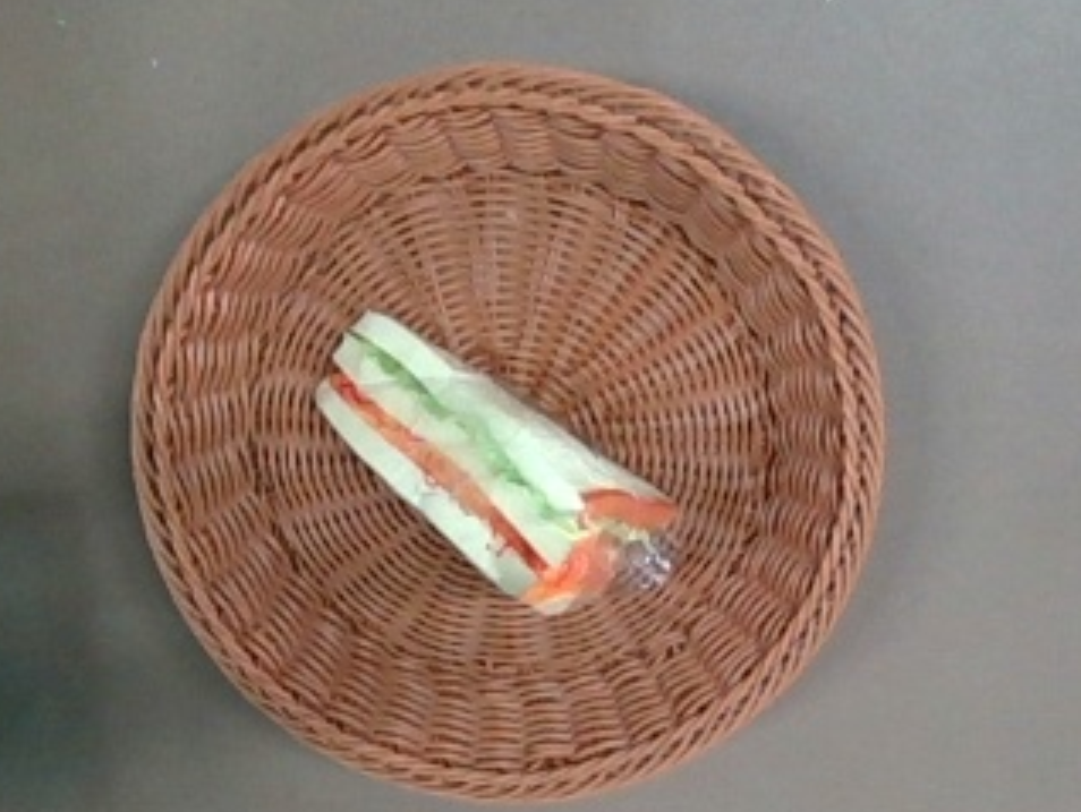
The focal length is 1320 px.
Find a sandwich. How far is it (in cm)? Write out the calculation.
Position in the image: (491, 470)
Endpoints: (448, 540), (532, 412)
Apparent size = √((532 − 448)² + (540 − 412)²) = 153 px
Actual size ≈ 5.5 cm
Depth = focal length × actual size ÷ apparent size = 1320 × 5.5 ÷ 153 = 47.5 cm
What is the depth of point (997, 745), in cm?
61.0
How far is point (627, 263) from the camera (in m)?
0.527
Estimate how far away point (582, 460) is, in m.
0.476
